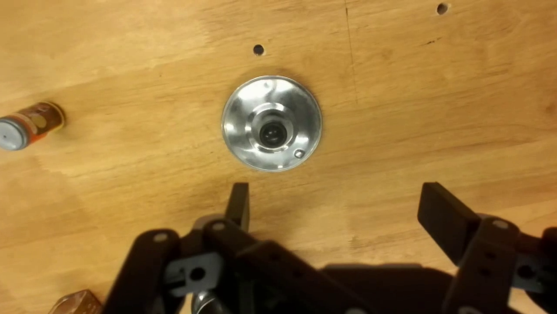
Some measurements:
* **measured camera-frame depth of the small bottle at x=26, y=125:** 26 centimeters.
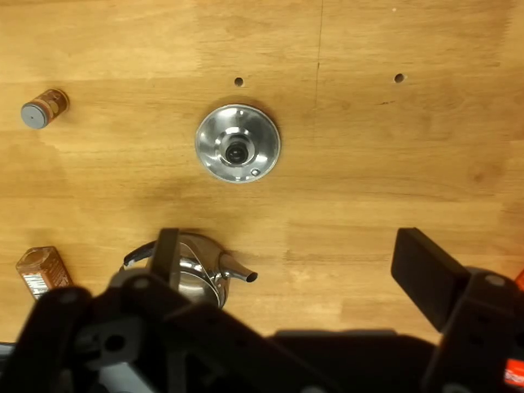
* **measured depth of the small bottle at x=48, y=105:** 42 centimeters.
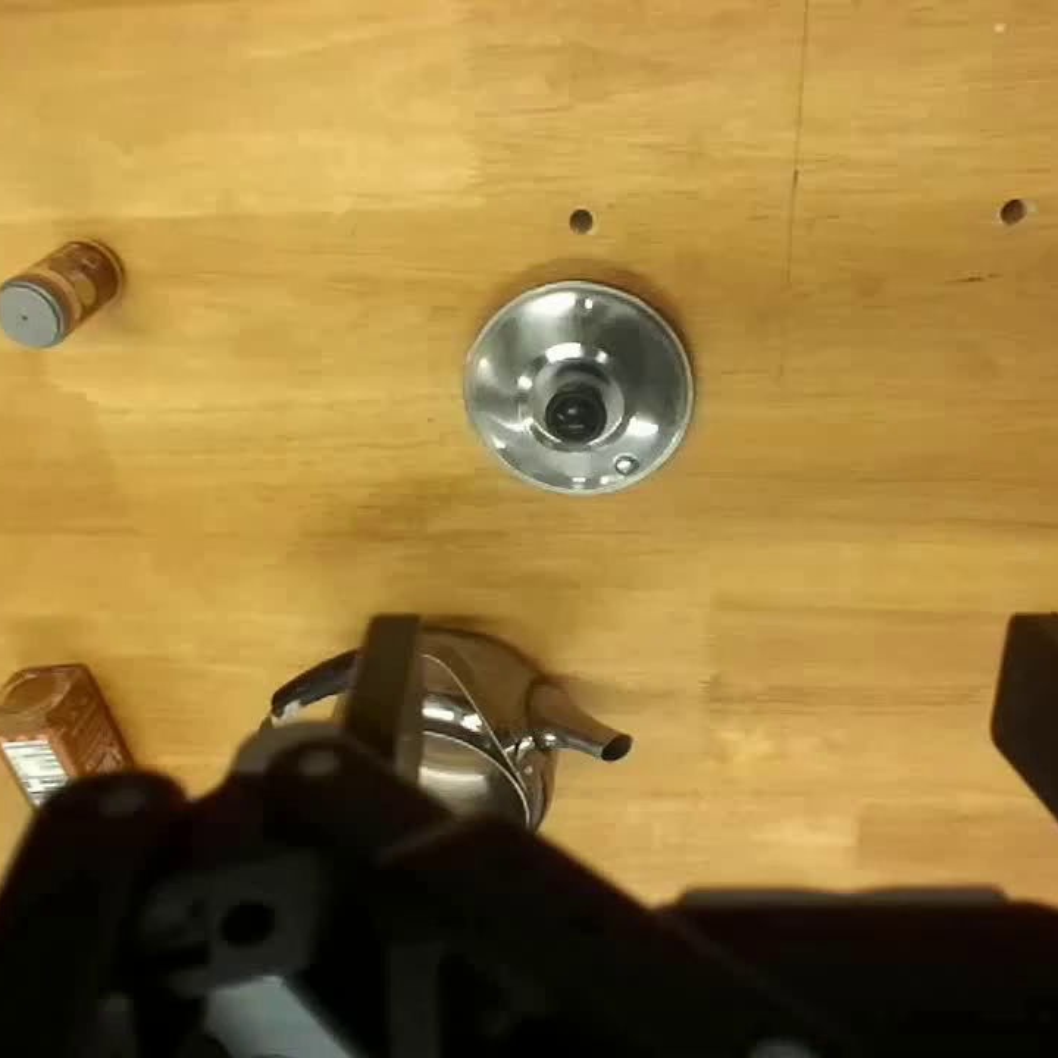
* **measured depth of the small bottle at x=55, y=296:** 41 centimeters.
